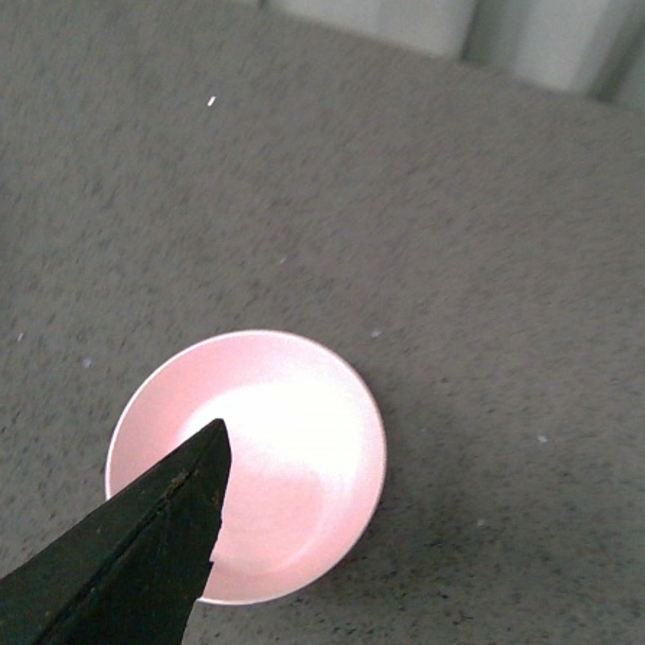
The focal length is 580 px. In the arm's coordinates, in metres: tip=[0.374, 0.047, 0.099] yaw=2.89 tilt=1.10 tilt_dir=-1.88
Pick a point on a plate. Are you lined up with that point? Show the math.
Plate: at (297, 410)
Spot straight below the gripper: (367, 585)
Gap right in the image ~ -0.043 m
Gap up in the image ~ 0.083 m
Image right, in the arm's axes = (cos(yaw), sin(yaw)) = (cos(2.89), sin(2.89)) = (-0.969, 0.249)
Image up, in the arm's axes = (-sin(yaw), cos(yaw)) = (-0.249, -0.969)
Move = gap right * image right + gap up * image up = -0.043 * (-0.969, 0.249) + 0.083 * (-0.249, -0.969) = (0.021, -0.091) m
Goal = tip + move = (0.374, 0.047) + (0.021, -0.091) = (0.395, -0.044) m
Distance to move = sqrt(0.021**2 + (-0.091)**2) = 0.093 m
Lined up (within 0.02 m)? 0.093 >= 0.02, so no
